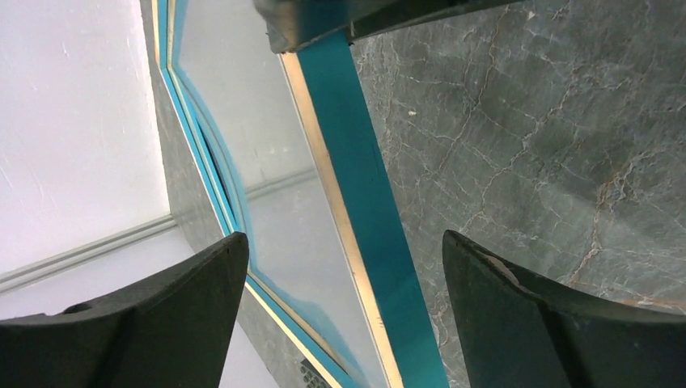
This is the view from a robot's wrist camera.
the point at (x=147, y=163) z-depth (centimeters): 74.2
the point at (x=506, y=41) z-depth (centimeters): 15.9
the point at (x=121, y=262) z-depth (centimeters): 80.5
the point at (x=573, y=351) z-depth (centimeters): 6.2
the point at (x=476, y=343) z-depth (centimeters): 10.9
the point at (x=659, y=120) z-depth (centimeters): 12.9
